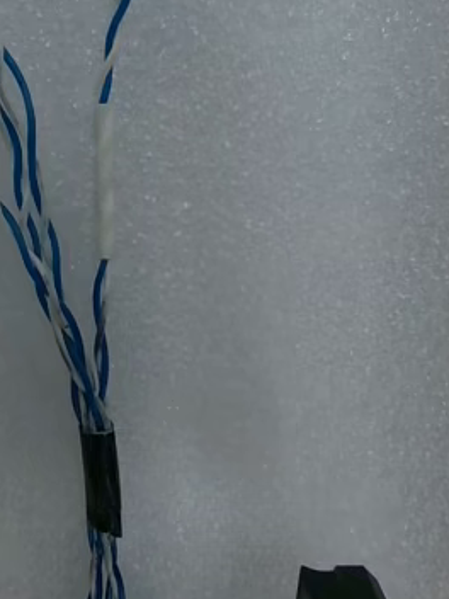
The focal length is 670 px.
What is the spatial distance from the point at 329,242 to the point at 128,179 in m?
0.034

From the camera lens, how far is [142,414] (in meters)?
0.114

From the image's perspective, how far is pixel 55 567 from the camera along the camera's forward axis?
12.1cm

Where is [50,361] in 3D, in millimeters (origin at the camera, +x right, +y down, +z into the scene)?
(-28, 10, 107)

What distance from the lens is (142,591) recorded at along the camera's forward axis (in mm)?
127

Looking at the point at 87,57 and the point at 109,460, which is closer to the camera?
the point at 87,57

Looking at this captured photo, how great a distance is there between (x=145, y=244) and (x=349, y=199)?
1.31 inches

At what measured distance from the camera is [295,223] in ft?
0.356

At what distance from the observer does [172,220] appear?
0.341 feet

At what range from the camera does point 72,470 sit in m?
0.115

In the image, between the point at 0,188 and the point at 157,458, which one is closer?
the point at 0,188

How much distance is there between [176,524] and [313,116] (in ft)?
0.245

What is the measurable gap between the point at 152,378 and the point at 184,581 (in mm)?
42

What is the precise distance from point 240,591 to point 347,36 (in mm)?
100

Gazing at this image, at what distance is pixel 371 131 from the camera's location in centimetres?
10.6

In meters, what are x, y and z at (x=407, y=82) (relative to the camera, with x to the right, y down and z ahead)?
(0.028, -0.033, 0.105)

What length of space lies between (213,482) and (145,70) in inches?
2.81

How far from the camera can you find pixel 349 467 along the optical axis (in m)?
0.127

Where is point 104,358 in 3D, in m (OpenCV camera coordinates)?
(-0.020, 0.010, 0.109)

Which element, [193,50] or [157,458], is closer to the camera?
[193,50]

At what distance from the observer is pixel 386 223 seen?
0.112 metres
